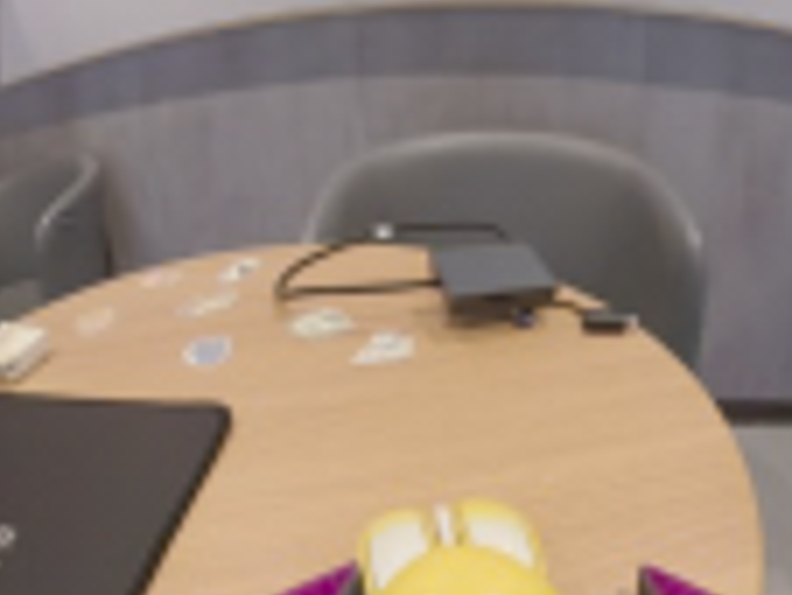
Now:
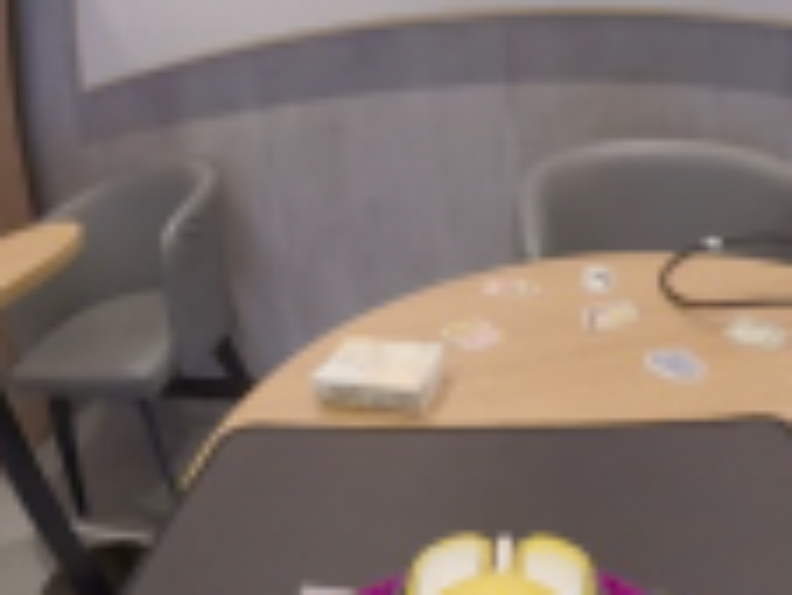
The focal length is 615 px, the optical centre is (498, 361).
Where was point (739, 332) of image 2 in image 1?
[304, 321]
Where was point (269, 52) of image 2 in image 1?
[150, 51]
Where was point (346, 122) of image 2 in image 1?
[214, 117]
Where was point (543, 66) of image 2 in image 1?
[392, 60]
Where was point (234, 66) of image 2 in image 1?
[120, 65]
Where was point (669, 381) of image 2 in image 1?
[188, 367]
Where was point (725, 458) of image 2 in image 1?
[144, 437]
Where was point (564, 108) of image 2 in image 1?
[413, 102]
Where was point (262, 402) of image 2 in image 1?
out of view
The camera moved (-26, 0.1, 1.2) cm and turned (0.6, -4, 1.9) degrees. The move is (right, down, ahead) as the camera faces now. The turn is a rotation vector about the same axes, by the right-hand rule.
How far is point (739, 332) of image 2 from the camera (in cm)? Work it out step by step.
Match in image 1: (304, 321)
Lens distortion: too large to triangulate
Depth ≈ 38.4 cm
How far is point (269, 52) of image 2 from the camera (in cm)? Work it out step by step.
Match in image 1: (150, 51)
Lens distortion: too large to triangulate
Depth ≈ 123.2 cm
